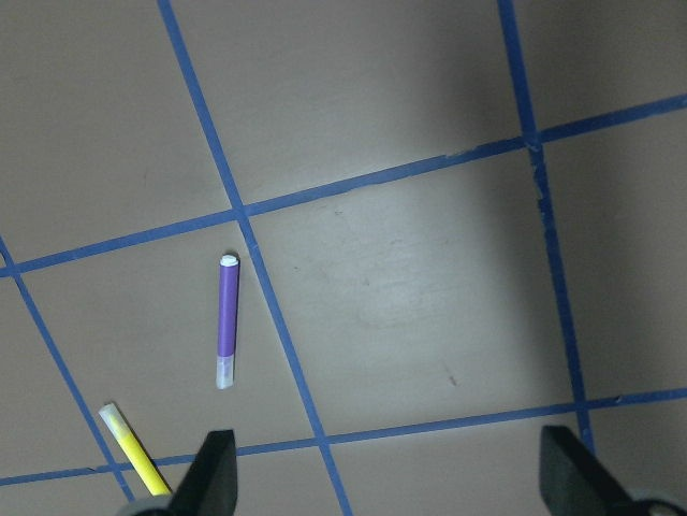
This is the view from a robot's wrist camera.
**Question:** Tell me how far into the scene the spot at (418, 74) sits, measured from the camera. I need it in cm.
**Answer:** About 36.6 cm from the camera.

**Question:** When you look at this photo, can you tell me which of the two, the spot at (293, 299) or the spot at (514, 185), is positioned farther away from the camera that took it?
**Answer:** Looks like the spot at (293, 299).

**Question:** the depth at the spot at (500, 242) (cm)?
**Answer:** Maybe 39.8 cm.

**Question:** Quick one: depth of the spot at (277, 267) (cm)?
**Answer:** Estimated at 43.3 cm.

